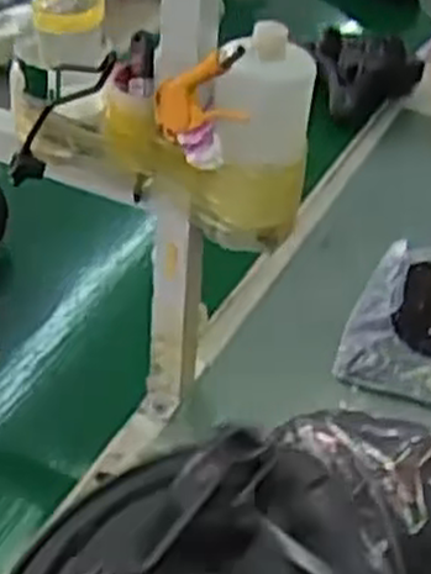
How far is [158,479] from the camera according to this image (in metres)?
0.550

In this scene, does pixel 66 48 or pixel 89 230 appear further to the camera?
pixel 89 230

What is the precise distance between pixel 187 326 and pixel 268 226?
0.185 metres

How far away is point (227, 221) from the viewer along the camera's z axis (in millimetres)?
930

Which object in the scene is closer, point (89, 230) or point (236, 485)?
point (236, 485)

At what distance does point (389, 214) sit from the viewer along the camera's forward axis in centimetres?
149.5

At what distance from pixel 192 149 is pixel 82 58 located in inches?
5.90

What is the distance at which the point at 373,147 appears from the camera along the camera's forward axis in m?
1.537

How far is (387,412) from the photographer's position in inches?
43.87

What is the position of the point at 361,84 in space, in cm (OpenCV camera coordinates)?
(24.6, -34.3, 159.6)

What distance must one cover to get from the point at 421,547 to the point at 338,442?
121 mm

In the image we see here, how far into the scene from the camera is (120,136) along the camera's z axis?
921 millimetres

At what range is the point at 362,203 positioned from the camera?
1.465m

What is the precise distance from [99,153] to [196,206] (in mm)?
115

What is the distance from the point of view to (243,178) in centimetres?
89.8

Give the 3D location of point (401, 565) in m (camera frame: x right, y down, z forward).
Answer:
(0.171, 0.255, 0.877)

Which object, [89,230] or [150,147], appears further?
[89,230]

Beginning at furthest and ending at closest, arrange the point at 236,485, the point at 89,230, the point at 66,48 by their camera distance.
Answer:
the point at 89,230
the point at 66,48
the point at 236,485

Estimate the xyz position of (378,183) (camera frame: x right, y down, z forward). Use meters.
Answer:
(0.253, -0.161, 1.472)

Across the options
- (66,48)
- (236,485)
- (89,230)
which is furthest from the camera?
(89,230)

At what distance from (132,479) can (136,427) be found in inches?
21.01

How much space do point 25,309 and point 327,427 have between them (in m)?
0.502

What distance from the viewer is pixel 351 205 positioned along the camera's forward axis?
145.4 centimetres
